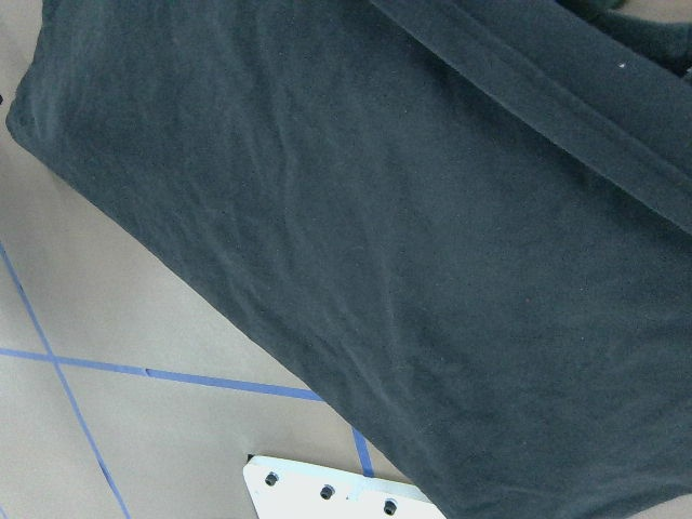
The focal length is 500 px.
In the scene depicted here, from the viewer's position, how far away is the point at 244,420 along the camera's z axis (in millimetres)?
473

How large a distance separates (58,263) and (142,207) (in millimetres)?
154

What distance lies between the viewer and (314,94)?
30.6 centimetres

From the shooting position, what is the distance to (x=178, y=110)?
13.92 inches

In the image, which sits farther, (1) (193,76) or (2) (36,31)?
(2) (36,31)

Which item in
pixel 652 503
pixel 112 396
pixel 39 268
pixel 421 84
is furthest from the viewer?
pixel 112 396

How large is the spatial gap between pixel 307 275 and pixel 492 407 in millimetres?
157

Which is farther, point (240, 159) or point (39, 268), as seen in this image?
point (39, 268)

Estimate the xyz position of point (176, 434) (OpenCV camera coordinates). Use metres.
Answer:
(-0.181, 0.188, 0.532)

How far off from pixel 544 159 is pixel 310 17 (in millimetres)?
154

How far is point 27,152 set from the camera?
17.55 inches

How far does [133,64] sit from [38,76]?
0.346 feet

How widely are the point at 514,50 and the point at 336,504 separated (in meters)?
0.380

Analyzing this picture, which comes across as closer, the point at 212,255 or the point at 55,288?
the point at 212,255

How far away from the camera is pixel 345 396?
394 mm

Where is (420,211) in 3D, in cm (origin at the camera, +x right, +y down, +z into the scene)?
(4.5, -2.9, 30.8)

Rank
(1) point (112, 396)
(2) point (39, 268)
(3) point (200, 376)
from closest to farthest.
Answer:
(3) point (200, 376)
(2) point (39, 268)
(1) point (112, 396)

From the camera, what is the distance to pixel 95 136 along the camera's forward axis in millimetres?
399

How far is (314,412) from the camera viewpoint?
428 millimetres

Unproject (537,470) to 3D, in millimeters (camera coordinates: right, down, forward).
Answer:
(132, 147, 345)

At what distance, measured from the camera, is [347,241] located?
33.7 centimetres

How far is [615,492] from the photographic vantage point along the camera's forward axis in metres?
0.328

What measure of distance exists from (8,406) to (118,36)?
578mm
